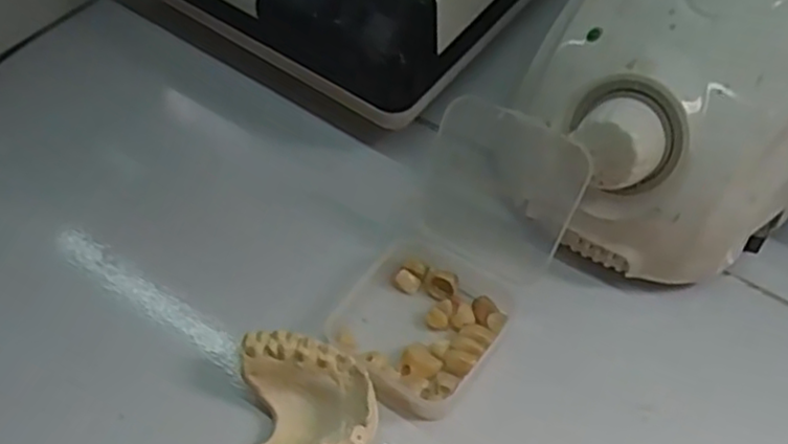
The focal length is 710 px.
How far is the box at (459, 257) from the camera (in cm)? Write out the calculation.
Endpoints: (540, 122), (380, 400)
Physical span ≈ 11.8 cm
Apparent span = √((540 - 380)² + (400 - 122)²) = 321 px
Distance from the camera = focal length × physical span / apparent span = 710 × 11.8 / 321 = 26.1 cm
